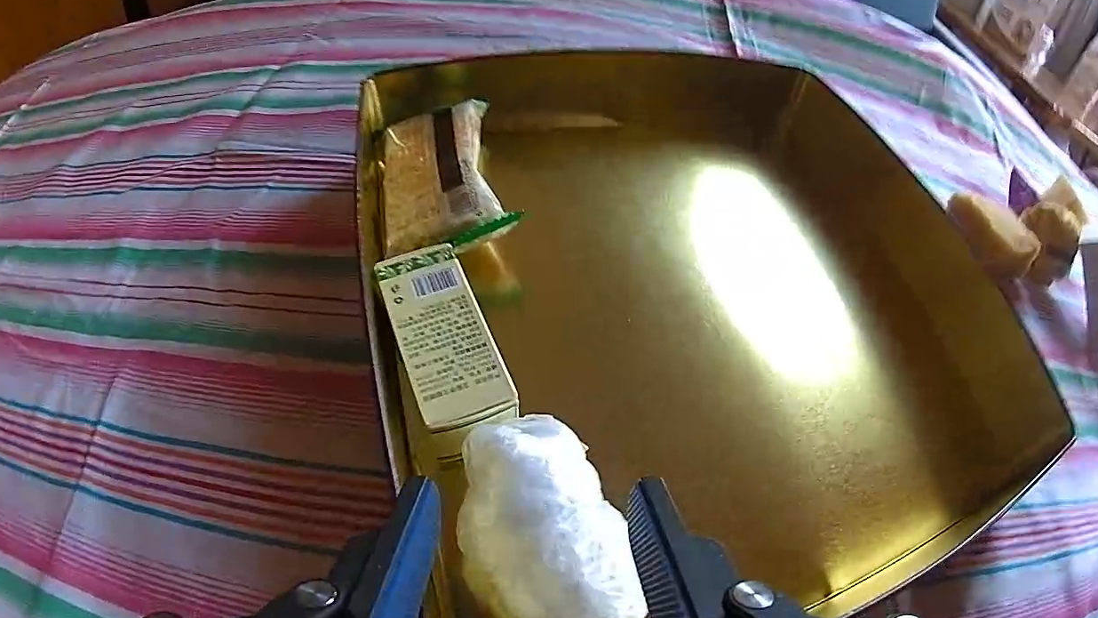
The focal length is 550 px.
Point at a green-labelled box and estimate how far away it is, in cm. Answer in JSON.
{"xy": [448, 347], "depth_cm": 18.0}
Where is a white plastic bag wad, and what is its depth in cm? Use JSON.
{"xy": [545, 547], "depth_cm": 13.1}
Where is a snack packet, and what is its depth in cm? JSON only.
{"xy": [430, 169], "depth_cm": 22.9}
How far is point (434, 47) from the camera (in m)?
0.359
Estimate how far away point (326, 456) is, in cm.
19.0
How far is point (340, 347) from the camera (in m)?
0.218
